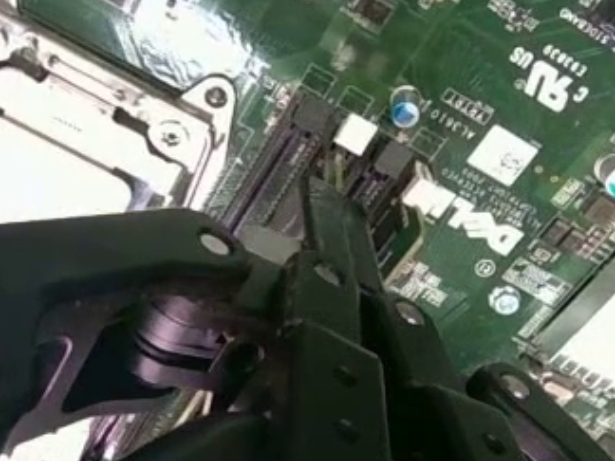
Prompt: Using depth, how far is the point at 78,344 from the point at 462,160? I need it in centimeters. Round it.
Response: 11 centimeters

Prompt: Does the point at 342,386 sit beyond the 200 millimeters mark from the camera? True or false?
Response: false

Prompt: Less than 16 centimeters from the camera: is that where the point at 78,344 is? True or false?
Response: true

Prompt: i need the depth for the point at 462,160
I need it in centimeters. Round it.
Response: 19 centimeters

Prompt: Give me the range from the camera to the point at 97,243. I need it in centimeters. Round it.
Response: 10 centimeters

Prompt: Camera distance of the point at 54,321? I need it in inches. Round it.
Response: 4 inches

